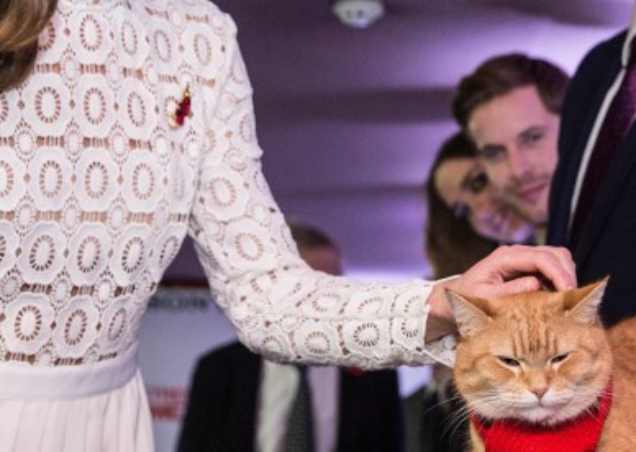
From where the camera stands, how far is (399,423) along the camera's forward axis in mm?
4827

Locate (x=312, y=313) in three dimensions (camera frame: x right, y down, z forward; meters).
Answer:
(-0.01, 0.10, 1.84)

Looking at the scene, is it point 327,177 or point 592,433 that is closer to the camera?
point 592,433

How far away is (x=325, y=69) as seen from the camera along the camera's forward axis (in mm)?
6546

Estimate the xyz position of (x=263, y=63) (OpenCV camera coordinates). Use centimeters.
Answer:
(-23, -68, 648)

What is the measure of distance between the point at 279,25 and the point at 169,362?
18.1ft

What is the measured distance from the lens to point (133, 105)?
69.5 inches

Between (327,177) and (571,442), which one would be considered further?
(327,177)

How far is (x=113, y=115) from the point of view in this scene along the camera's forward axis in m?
1.74

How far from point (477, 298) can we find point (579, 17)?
422cm

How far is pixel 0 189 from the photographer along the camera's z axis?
5.42 ft

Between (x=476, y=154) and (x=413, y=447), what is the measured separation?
966 millimetres

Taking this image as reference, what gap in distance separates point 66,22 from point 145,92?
0.12 meters

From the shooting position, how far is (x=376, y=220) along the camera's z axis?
9.51m

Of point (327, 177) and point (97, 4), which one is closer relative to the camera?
point (97, 4)

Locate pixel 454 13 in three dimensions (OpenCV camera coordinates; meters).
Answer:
(0.52, -0.80, 5.83)

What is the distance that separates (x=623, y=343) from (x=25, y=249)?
800mm

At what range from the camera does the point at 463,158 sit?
4596 mm

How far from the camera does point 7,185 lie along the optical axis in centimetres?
166

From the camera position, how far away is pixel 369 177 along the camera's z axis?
27.7 ft

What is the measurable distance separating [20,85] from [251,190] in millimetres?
345
